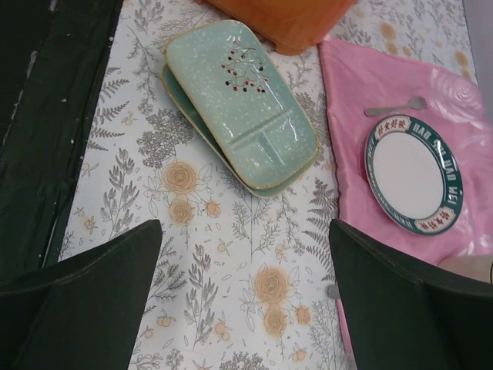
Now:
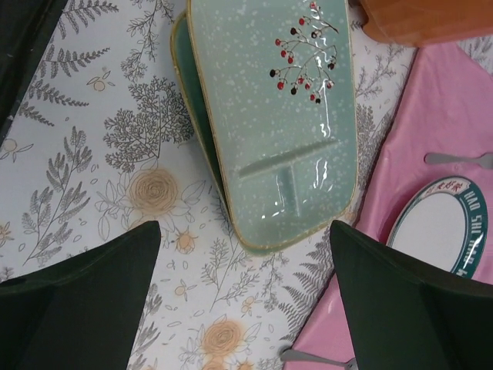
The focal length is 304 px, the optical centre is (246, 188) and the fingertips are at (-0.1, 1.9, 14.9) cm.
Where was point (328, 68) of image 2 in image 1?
[260, 71]
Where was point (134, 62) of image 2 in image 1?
[145, 104]
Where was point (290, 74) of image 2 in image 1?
[238, 81]
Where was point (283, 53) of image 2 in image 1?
[229, 71]
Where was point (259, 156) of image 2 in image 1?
[238, 132]
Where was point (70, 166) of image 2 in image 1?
[122, 172]
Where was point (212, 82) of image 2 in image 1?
[192, 94]
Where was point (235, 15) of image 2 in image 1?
[193, 59]
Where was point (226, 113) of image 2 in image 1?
[207, 110]
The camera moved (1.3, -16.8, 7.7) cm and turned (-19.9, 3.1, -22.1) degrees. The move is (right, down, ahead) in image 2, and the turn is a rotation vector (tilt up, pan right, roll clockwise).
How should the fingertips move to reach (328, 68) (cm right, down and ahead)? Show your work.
Match in image 1: (260, 71)
Lens distortion: small
Corrected for the turn = (260, 71) rotated by (19.9, -3.1, 22.1) degrees = (321, -56)
Disparity in y = -56 − 68 = -124 px
Pixels from centre = -56 − 188 = -244 px
Depth = (focal length × move down − pixels from centre × move ahead) / disparity = (304 × (-16.8) − (-244) × 7.7) / (-124) = (-5107.2 − (-1878.8)) / (-124) = -3228.4 / (-124) = 26.0 cm
Right of the camera = (x − centre x) × depth / focal length = (328 − 246) × 26.0 / 304 = 7.0 cm
Down from the camera = (y − centre y) × depth / focal length = (68 − 188) × 26.0 / 304 = -10.3 cm
Offset = (right, down, depth) − fingertips = (7.0, -10.3, 26.0) − (-0.1, 1.9, 14.9) = (7.1, -12.2, 11.1) cm
Would closing now pinch that exact spot? no
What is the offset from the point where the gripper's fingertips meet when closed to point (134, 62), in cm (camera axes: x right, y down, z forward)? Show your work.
Match in image 1: (145, 104)
Lens distortion: small
Corrected for the turn = (145, 104) rotated by (19.9, -3.1, 22.1) degrees = (175, -75)
Disparity in y = -75 − 62 = -137 px
Pixels from centre = -75 − 188 = -263 px
Depth = (focal length × move down − pixels from centre × move ahead) / disparity = (304 × (-16.8) − (-263) × 7.7) / (-137) = (-5107.2 − (-2025.1)) / (-137) = -3082.1 / (-137) = 22.5 cm
Right of the camera ≈ -8.4 cm
Down from the camera ≈ -9.5 cm
Offset = (right, down, depth) − fingertips = (-8.4, -9.5, 22.5) − (-0.1, 1.9, 14.9) = (-8.3, -11.4, 7.6) cm
Would closing now pinch that exact spot? no
